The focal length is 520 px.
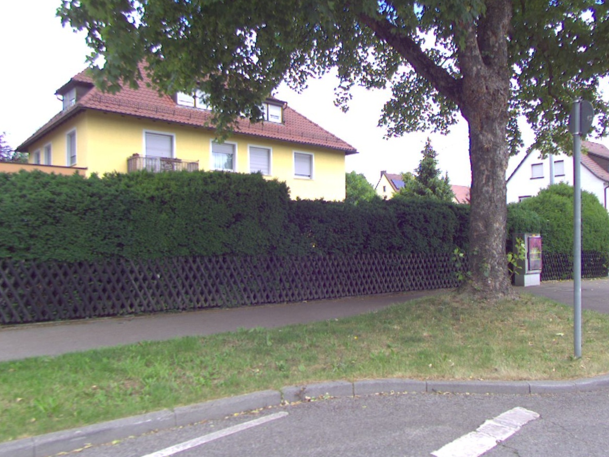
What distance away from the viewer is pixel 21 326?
7571 mm

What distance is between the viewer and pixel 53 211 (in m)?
7.95

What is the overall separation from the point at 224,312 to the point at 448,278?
645 centimetres

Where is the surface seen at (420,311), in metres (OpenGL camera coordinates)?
(1.85, -1.27, -8.16)

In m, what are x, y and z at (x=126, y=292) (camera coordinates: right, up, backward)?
(-2.89, -1.01, -8.44)

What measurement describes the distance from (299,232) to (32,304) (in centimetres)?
493

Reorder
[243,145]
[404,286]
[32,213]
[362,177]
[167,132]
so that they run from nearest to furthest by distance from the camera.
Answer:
[32,213]
[404,286]
[167,132]
[243,145]
[362,177]

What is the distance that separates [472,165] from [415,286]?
3.85 metres

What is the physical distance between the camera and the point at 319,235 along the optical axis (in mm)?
10776

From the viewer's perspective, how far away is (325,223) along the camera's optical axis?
10.8m

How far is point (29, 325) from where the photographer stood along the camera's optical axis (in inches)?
299

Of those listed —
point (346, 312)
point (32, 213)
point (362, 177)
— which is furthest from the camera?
point (362, 177)

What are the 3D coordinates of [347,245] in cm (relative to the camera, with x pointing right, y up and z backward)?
(94, -35, -1123)

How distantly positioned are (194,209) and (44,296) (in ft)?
9.90

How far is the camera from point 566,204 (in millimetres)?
16481

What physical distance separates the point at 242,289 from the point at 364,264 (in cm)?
295

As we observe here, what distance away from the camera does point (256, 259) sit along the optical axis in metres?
9.88

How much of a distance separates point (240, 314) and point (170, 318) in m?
1.16

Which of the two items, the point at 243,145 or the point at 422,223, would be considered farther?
the point at 243,145

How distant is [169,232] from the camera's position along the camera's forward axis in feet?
29.2

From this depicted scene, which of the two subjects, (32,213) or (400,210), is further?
(400,210)

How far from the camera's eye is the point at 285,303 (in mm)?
10053

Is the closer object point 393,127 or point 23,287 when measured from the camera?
point 23,287
